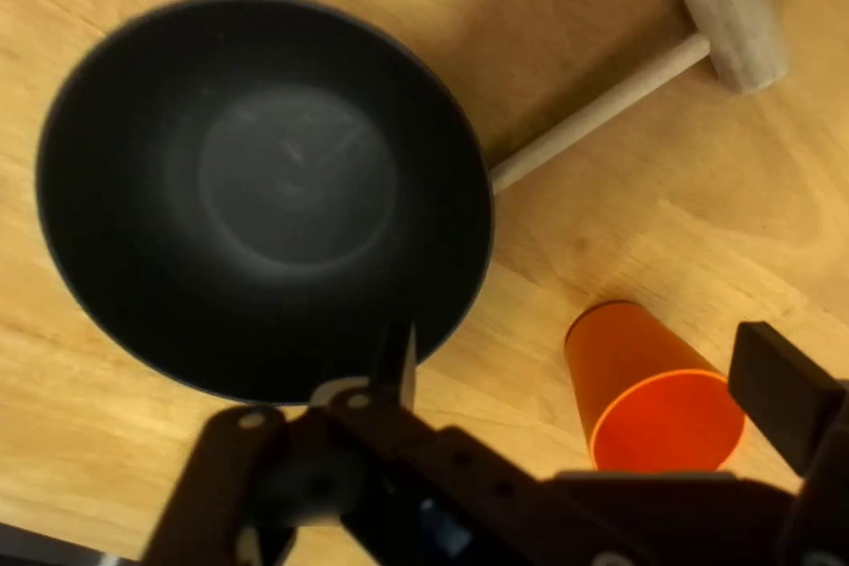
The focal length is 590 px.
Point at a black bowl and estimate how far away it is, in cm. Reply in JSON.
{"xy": [109, 195], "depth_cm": 24.3}
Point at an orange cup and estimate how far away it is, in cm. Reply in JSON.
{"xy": [625, 357], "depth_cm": 28.6}
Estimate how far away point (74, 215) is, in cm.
23.2
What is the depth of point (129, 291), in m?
0.255
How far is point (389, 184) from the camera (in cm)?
28.6
